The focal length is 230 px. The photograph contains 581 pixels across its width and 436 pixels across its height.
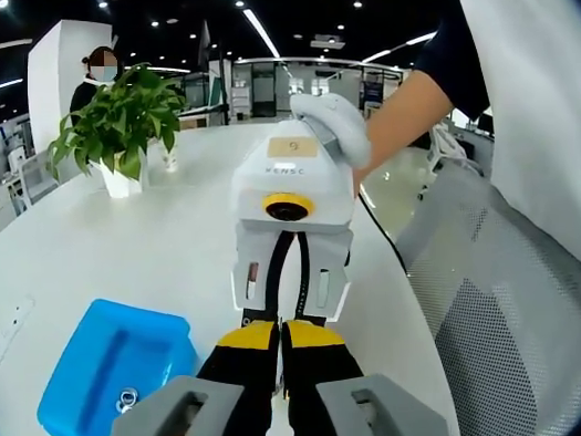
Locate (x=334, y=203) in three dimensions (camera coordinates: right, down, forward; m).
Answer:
(0.025, -0.008, 0.128)

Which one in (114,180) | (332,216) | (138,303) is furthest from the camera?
(114,180)

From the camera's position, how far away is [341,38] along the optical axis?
4.062 m

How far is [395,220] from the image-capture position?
7.050ft

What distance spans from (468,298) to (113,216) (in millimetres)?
667

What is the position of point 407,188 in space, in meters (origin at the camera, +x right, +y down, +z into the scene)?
(1.565, -0.385, 2.822)

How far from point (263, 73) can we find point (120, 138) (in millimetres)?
5636

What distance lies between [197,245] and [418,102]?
36.7 centimetres

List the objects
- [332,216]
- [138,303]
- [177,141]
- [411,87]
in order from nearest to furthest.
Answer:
[332,216] < [411,87] < [138,303] < [177,141]

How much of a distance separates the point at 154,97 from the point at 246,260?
1.623ft

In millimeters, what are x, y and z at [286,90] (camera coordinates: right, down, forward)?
(-75, -3141, 5145)

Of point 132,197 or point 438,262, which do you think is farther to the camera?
point 132,197

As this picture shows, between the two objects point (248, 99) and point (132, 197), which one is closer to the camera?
point (132, 197)

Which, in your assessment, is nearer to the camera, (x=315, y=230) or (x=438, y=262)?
(x=315, y=230)

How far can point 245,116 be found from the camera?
5.347 metres

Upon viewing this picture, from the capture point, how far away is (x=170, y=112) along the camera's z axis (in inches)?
17.91

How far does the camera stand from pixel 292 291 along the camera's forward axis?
0.903 feet

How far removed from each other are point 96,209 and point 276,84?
5.642m

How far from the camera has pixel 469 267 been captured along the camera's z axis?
0.222 metres

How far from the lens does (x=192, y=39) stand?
339.3 centimetres

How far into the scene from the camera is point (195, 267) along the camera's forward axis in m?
0.306

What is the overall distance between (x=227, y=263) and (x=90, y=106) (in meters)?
0.530

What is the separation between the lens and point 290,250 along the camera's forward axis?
0.345 m
